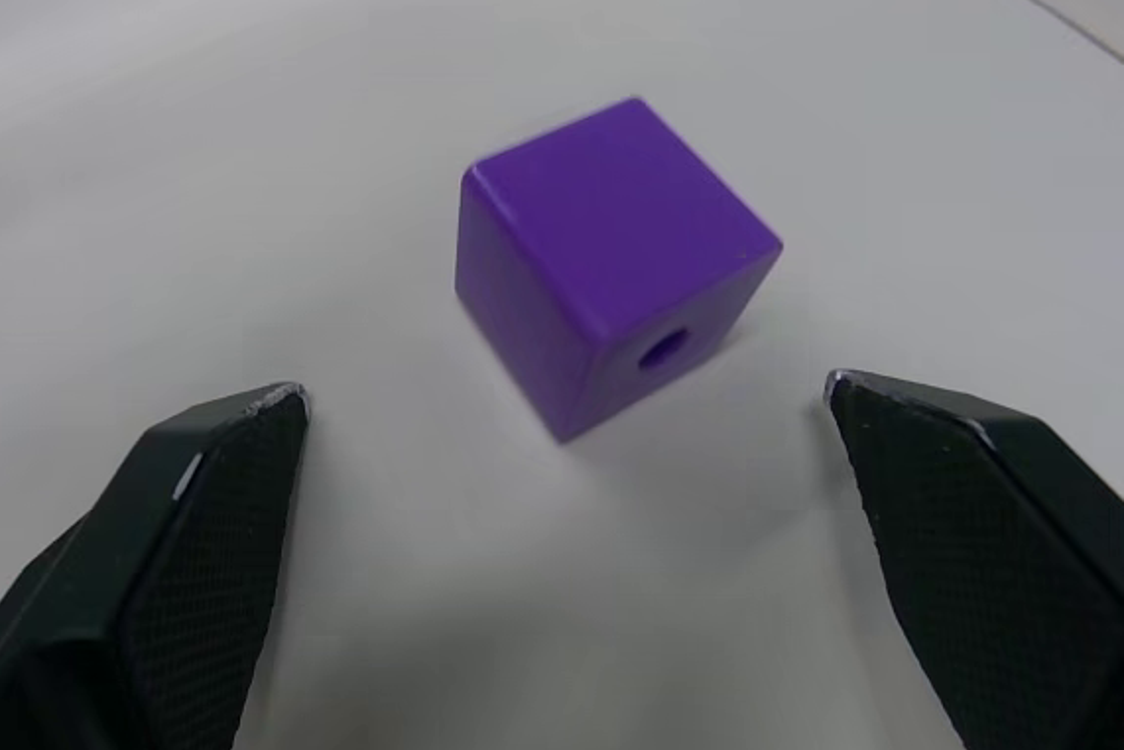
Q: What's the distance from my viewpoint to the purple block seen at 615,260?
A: Roughly 8.7 cm from the viewpoint.
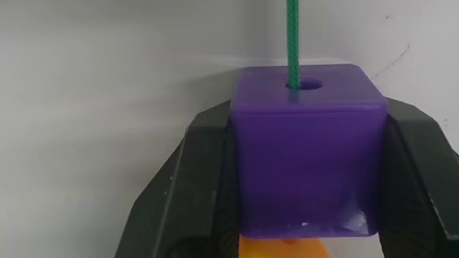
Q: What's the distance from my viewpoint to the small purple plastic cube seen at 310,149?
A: Roughly 7.6 cm from the viewpoint.
